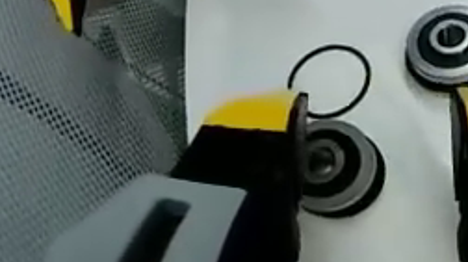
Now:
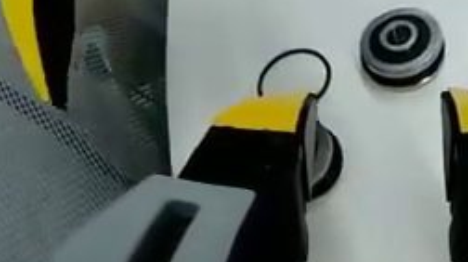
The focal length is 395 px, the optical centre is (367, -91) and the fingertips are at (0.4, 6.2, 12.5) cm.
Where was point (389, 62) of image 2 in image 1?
[438, 66]
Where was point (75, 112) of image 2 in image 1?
[84, 101]
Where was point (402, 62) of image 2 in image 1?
[453, 66]
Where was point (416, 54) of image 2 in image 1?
out of view
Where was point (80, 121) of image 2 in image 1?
[87, 113]
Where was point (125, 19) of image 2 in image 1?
[142, 2]
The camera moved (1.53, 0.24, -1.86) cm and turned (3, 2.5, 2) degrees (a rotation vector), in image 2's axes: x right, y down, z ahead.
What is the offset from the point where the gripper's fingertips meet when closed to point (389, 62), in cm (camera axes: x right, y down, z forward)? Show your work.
Match in image 1: (438, 66)
Lens distortion: too large to triangulate
Estimated depth ~ 17.6 cm
Right of the camera ~ 1.0 cm
Down from the camera ~ 7.2 cm
Offset = (right, down, depth) - fingertips = (1.0, 7.2, 17.6) - (0.4, 6.2, 12.5) = (0.6, 1.0, 5.1) cm
If I closed now, would that point be between the fingertips? no
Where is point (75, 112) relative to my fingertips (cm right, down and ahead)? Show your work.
Match in image 1: (84, 101)
Lens distortion: too large to triangulate
Estimated depth ~ 17.7 cm
Right of the camera ~ -18.9 cm
Down from the camera ~ 13.2 cm
Offset = (right, down, depth) - fingertips = (-18.9, 13.2, 17.7) - (0.4, 6.2, 12.5) = (-19.3, 7.0, 5.2) cm
If I closed now, would that point be between the fingertips? no
